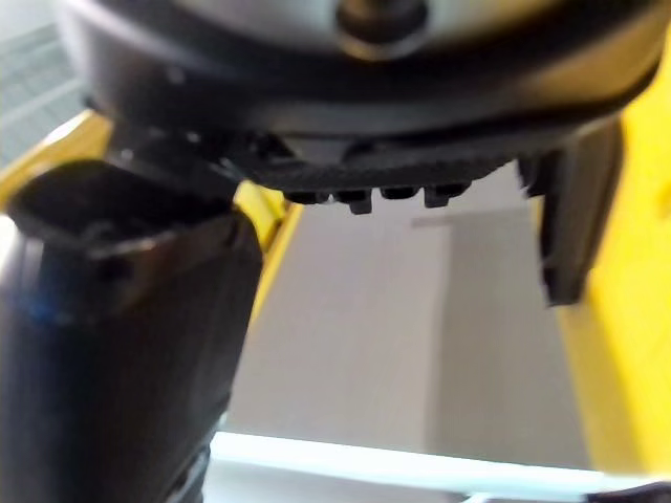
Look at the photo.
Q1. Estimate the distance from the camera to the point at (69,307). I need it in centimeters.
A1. 3.9 cm.

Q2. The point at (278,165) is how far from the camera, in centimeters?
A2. 6.3 cm.

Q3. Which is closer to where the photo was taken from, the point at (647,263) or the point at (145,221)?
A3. The point at (145,221).

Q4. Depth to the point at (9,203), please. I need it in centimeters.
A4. 3.4 cm.

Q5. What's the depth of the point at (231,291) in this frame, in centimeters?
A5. 6.4 cm.

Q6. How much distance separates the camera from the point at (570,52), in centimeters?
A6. 4.1 cm.

